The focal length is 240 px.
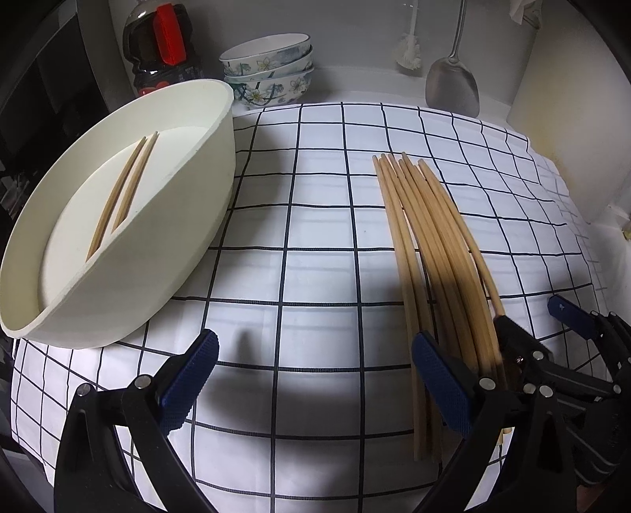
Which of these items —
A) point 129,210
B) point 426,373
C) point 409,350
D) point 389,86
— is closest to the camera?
point 426,373

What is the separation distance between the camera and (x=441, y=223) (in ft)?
0.551

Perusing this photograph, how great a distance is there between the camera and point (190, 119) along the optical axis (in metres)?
0.213

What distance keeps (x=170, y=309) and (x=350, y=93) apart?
0.375m

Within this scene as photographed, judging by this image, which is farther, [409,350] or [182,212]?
[409,350]

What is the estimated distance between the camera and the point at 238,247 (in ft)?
0.534

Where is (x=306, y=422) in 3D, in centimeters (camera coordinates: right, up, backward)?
(-0.5, -8.3, -10.7)

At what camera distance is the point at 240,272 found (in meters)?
0.153

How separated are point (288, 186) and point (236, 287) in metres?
0.095

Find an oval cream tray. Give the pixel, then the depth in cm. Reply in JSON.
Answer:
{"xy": [189, 220], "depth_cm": 11.3}

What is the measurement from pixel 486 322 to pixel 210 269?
0.189 m

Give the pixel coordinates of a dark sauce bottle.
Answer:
[161,43]

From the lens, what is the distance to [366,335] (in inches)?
5.20

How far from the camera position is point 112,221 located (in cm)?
15.3

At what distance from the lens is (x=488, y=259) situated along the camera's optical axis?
6.09 inches

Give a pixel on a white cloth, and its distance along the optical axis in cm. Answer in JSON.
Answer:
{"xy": [315, 276], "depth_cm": 15.1}

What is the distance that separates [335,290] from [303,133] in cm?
17.1

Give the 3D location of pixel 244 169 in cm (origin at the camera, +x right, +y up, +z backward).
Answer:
(-6.5, 8.7, -20.6)

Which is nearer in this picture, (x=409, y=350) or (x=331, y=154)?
(x=409, y=350)

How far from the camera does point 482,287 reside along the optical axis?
142mm
